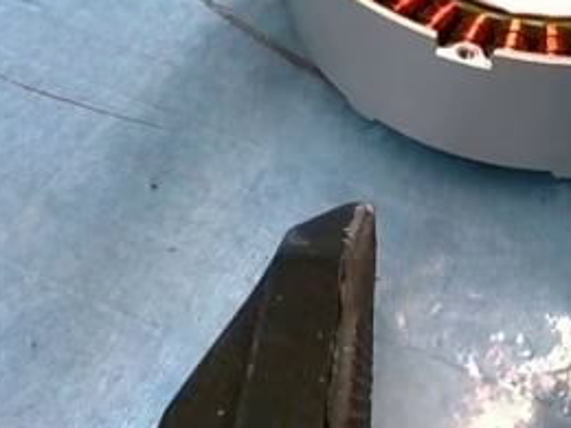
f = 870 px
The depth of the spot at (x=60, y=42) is 0.165 m.
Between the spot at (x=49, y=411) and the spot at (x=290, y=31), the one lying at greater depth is the spot at (x=290, y=31).
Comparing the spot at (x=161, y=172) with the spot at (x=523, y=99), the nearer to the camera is the spot at (x=523, y=99).
